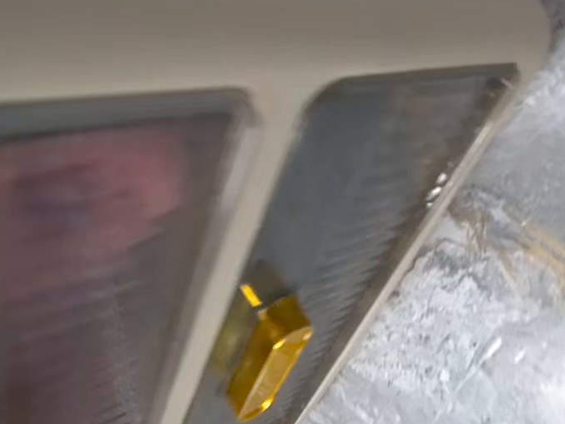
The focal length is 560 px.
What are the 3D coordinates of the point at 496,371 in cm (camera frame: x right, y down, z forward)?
(6.6, 4.5, 16.3)

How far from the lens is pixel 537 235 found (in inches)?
5.61

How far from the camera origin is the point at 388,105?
0.092 m

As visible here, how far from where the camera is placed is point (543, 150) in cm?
13.6

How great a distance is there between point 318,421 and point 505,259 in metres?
0.134

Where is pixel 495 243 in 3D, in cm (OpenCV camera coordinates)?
(6.2, 0.8, 15.5)

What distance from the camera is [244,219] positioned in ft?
0.312

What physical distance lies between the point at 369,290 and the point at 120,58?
3.65 inches

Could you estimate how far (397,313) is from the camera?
0.643 feet

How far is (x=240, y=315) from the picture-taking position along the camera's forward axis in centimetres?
11.7

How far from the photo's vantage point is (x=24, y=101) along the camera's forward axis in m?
0.066

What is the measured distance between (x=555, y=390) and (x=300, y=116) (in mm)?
114

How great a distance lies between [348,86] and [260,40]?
0.055ft

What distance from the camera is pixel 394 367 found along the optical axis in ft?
0.667

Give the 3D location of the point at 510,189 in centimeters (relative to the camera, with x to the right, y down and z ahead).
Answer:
(6.4, -0.6, 14.7)

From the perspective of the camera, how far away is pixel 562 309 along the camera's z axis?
141mm

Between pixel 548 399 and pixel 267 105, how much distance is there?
0.123m
